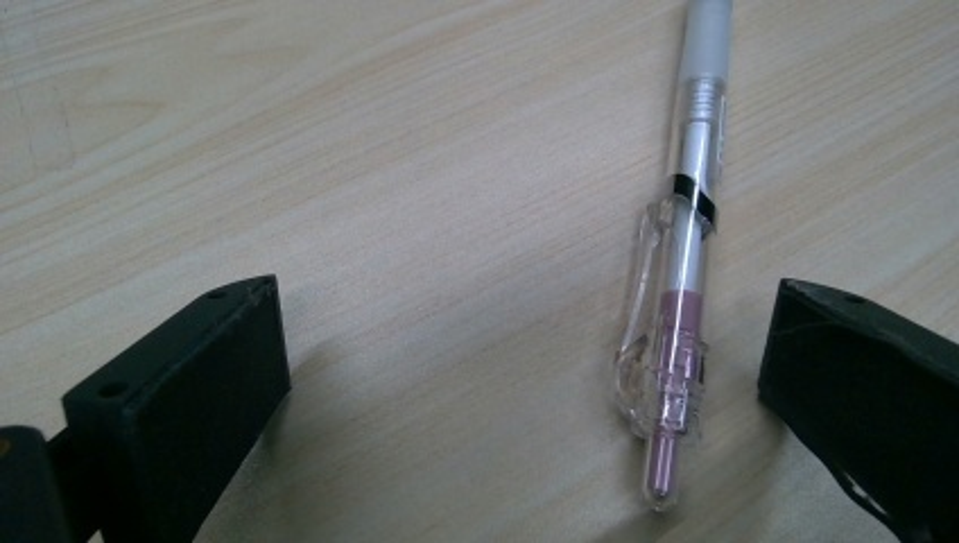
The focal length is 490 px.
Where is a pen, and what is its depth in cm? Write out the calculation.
Position in the image: (679, 272)
Opposite edges: (635, 250), (707, 256)
Span in pixels = √((707 - 635)² + (256 - 250)²) = 72 px
True span ≈ 1.5 cm
Distance from the camera = focal length × true span / span in pixels = 490 × 1.5 / 72 = 10.2 cm
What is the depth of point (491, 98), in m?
0.131
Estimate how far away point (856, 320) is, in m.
0.069
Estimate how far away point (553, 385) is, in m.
0.101
